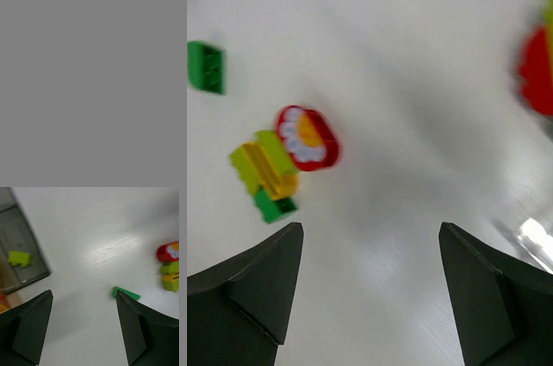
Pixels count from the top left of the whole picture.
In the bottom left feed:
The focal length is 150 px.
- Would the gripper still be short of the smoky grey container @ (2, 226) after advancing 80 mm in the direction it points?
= yes
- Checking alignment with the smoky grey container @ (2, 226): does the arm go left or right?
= left
